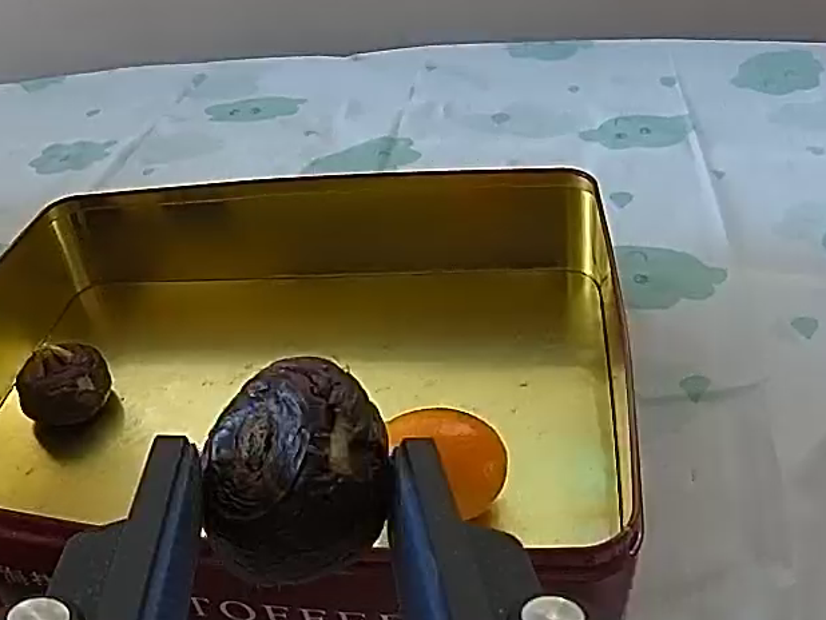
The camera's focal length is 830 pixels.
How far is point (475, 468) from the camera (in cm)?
22.6
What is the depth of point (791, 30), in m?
0.57
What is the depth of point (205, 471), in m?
0.12
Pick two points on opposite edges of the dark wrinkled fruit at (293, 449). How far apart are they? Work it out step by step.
Actual size ≈ 3.4 cm
Edges: (290, 358), (299, 582)
Apparent size = sqrt((299 - 290)^2 + (582 - 358)^2) = 224 px
